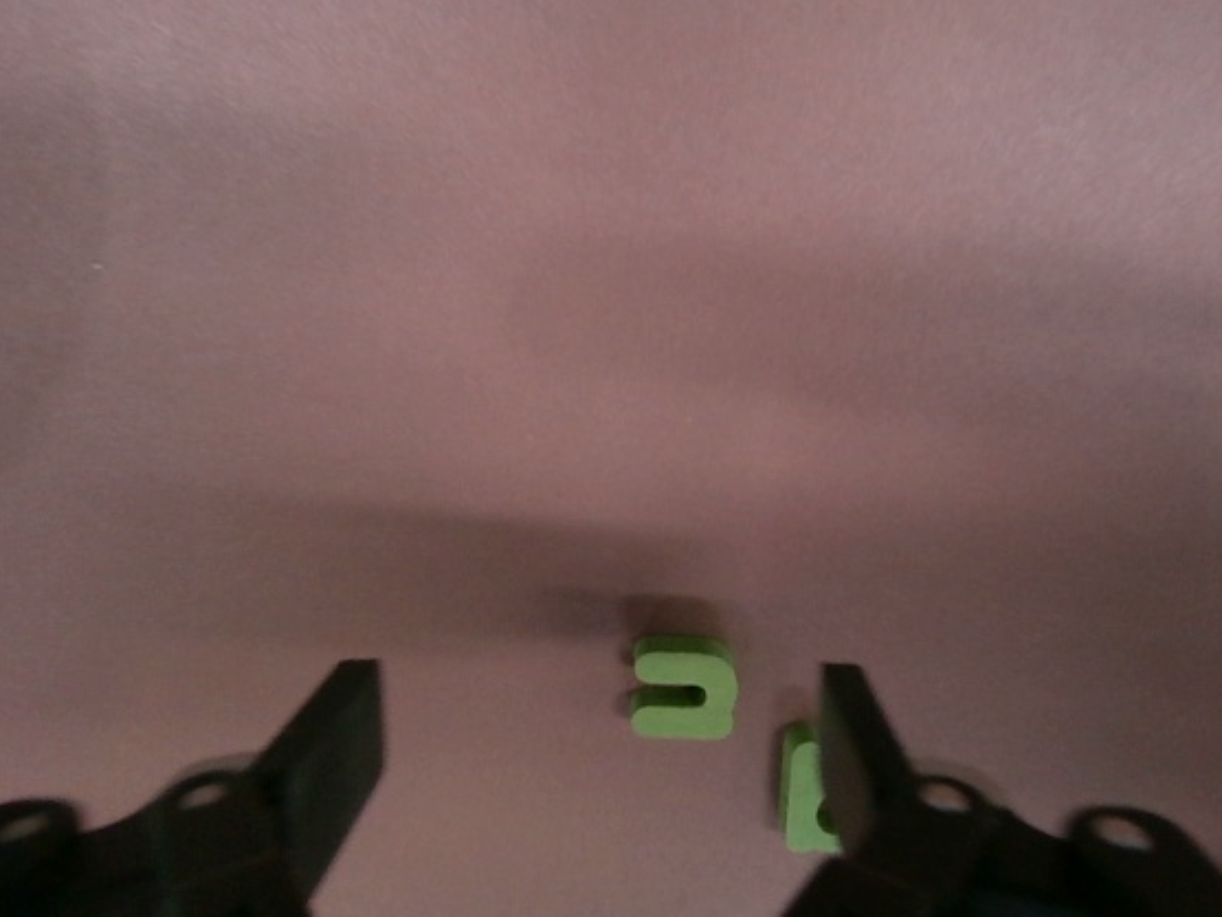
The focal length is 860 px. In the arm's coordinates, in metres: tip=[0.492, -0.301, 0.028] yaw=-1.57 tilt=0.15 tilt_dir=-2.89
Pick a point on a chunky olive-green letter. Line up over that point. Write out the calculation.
Chunky olive-green letter: at (682, 685)
Where the gripper would land: (603, 626)
Error right in the picture ≈ 0.018 m
Error up in the picture ≈ -0.017 m
Picture right, in the arm's axes = (cos(yaw), sin(yaw)) = (cos(-1.57), sin(-1.57)) = (0.001, -1.000)
Picture up, in the arm's axes = (-sin(yaw), cos(yaw)) = (1.000, 0.001)
Move = error right × picture right + error up × picture up = 0.018 × (0.001, -1.000) + (-0.017) × (1.000, 0.001) = (-0.017, -0.018) m
Target = tip + move = (0.492, -0.301) + (-0.017, -0.018) = (0.475, -0.319) m
Length of the move = √((-0.017)² + (-0.018)²) = 0.025 m
Lined up before the move (within 0.02 m)? 0.025 ≥ 0.02, so no
